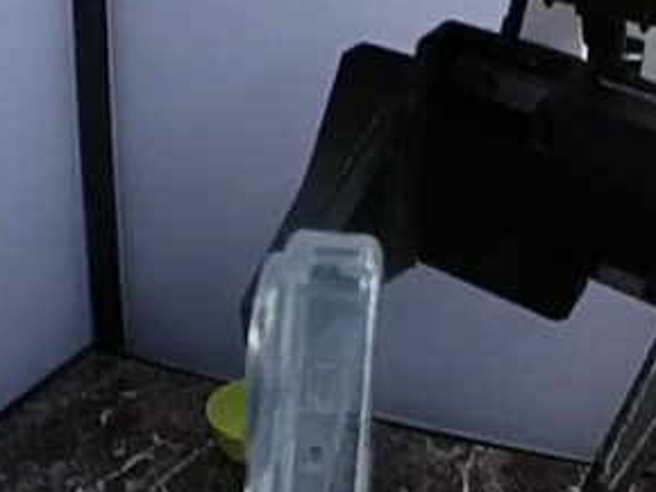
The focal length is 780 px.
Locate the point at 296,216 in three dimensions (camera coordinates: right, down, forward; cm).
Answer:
(-0.7, -0.6, 16.7)

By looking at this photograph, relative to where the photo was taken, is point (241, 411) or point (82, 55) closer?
point (241, 411)

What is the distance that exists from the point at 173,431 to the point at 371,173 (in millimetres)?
661

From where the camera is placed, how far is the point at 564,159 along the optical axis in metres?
0.184

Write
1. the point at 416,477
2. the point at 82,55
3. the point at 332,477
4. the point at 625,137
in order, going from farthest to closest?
the point at 82,55, the point at 416,477, the point at 625,137, the point at 332,477

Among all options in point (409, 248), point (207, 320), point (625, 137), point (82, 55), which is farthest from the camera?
point (207, 320)

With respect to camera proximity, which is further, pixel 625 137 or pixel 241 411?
pixel 241 411

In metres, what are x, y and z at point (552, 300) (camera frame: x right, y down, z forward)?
(0.061, 0.015, 0.207)

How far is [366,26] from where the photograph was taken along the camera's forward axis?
2.505ft

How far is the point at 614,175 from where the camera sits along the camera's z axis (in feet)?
0.580

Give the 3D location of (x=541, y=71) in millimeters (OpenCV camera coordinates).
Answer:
(56, -45, 195)

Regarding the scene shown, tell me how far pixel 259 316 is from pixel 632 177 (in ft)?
0.416

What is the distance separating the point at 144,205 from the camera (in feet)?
3.065

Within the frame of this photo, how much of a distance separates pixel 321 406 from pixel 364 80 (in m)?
0.127

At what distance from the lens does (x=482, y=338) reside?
825mm

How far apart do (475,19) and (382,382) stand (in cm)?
41.5

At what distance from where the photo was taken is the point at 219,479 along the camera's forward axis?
0.715 m

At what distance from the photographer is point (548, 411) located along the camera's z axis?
0.822 meters

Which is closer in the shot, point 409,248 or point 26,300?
point 409,248

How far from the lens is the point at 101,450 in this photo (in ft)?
2.425

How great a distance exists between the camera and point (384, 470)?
2.428 ft

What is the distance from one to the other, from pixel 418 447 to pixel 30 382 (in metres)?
0.456

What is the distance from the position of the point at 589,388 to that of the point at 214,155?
489 millimetres
